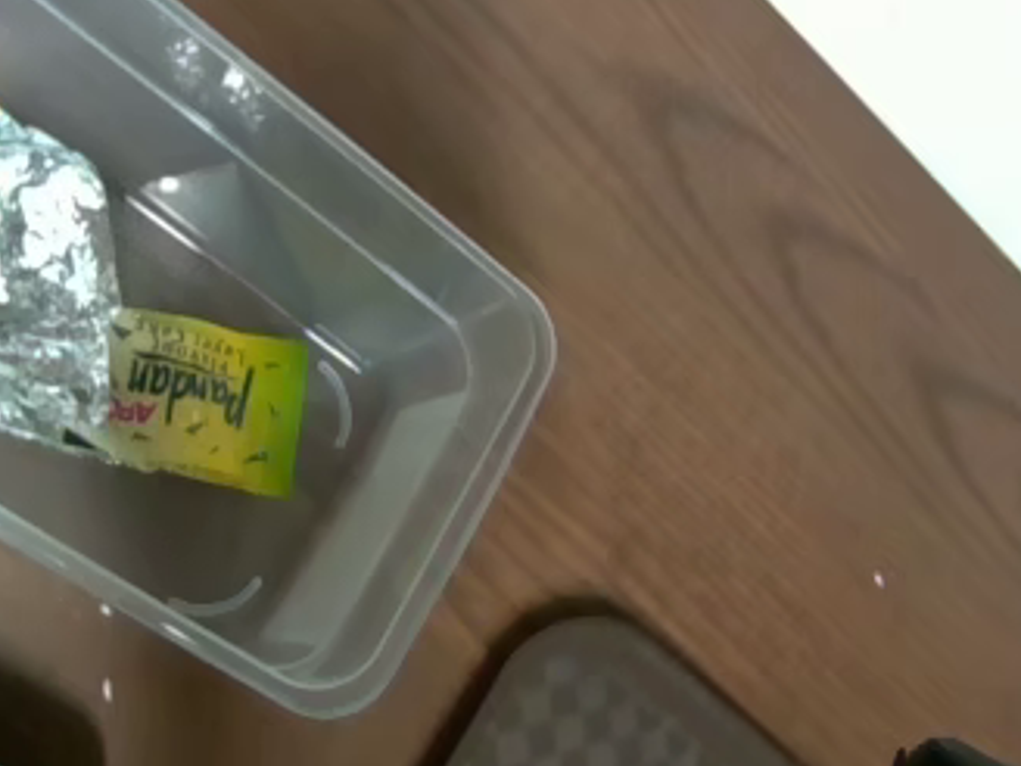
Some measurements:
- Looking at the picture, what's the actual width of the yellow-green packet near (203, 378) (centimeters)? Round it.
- 6 cm
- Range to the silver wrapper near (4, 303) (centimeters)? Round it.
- 29 cm
